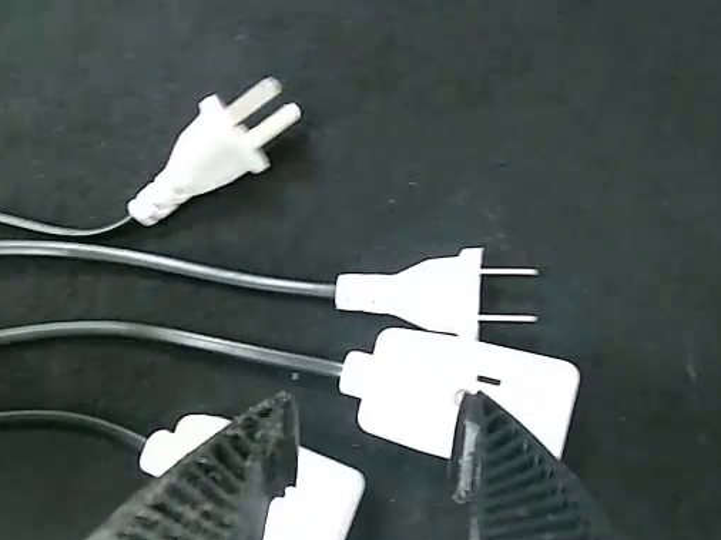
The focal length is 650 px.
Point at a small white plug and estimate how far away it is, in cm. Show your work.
Position in the image: (217, 150)
Edges: (182, 133), (241, 175)
Span in pixels = √((241 - 182)² + (175 - 133)²) = 72 px
Real span ≈ 1.9 cm
Distance from the camera = focal length · real span / span in pixels = 650 · 1.9 / 72 = 17.2 cm
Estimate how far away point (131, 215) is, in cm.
18.5
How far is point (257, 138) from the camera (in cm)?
17.8
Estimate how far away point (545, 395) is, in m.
0.152
